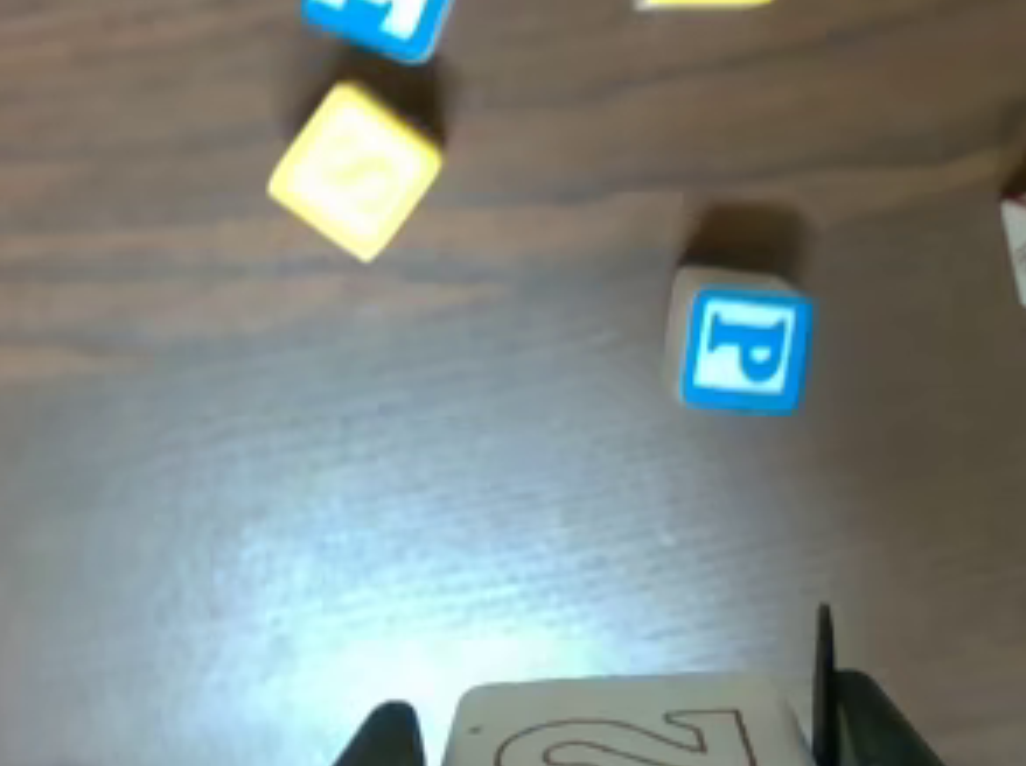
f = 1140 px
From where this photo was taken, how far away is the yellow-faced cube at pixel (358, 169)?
26.5 cm
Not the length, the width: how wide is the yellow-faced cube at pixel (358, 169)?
3.1 cm
